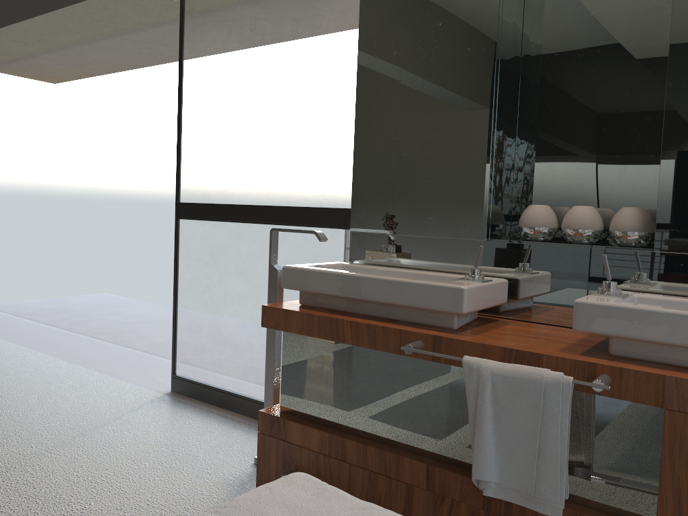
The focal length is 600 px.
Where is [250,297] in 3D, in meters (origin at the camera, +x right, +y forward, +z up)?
(-0.86, 5.49, -0.42)

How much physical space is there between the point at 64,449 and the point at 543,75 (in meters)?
2.49

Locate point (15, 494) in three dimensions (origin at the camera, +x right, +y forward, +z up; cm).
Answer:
(-118, 215, -87)

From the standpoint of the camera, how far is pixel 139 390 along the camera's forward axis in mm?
3407

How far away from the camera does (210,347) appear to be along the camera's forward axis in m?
8.84

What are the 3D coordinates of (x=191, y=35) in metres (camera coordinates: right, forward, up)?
(-2.44, 9.54, 3.47)

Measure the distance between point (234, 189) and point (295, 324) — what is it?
3.76 meters

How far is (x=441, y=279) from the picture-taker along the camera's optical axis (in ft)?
7.08

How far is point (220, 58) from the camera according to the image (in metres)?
5.92

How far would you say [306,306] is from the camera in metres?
2.22

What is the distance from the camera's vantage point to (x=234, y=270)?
5644 millimetres

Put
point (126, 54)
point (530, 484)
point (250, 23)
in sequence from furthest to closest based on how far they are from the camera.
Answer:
point (250, 23) → point (126, 54) → point (530, 484)

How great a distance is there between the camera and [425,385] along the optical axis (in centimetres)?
187

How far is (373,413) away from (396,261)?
66 centimetres

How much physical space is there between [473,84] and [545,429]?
1.25m

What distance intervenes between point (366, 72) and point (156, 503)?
6.03ft

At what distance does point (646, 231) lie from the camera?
1.91 metres

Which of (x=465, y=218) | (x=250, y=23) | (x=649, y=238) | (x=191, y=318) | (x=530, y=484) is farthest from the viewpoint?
(x=191, y=318)

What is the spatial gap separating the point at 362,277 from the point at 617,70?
1160mm

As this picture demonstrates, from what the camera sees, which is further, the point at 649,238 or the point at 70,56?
the point at 70,56

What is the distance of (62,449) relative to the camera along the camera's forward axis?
2558 millimetres

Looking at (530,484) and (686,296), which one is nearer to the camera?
(530,484)

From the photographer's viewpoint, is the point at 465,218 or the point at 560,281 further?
the point at 465,218
